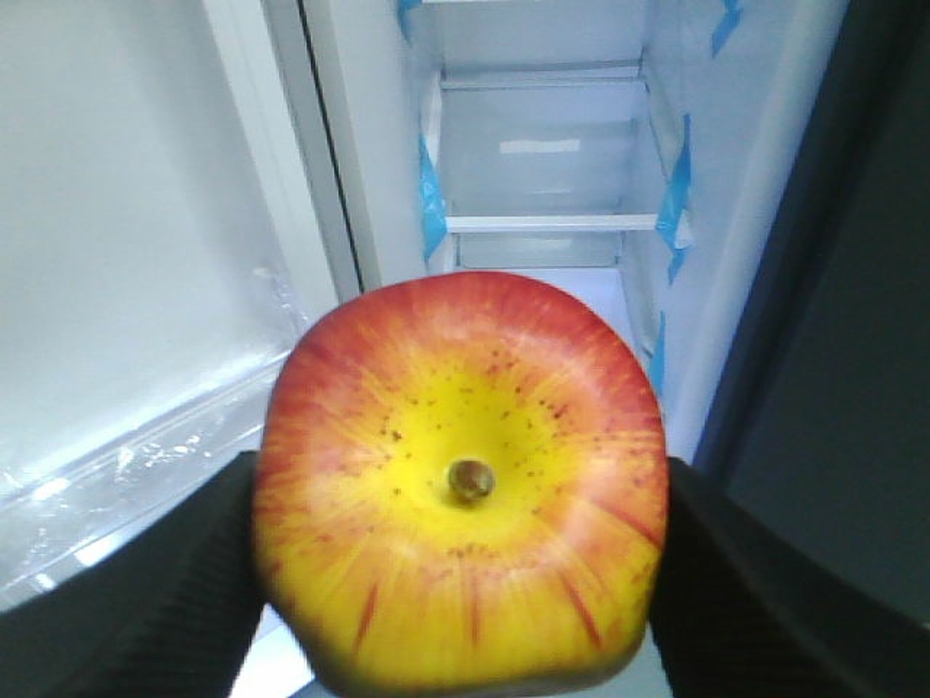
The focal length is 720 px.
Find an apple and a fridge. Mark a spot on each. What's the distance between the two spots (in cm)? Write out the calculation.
Apple: pixel (461, 480), depth ≈ 9.6 cm
Fridge: pixel (541, 160), depth ≈ 110.9 cm
Difference across the image ≈ 30.2 cm
Depth difference = 110.9 - 9.6 = 101.3 cm
Total distance = sqrt(difference across the image^2 + depth difference^2) = sqrt(30.2^2 + 101.3^2) = 105.7 cm
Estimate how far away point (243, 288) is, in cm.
53.3
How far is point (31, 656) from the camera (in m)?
0.064
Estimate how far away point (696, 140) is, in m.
0.743
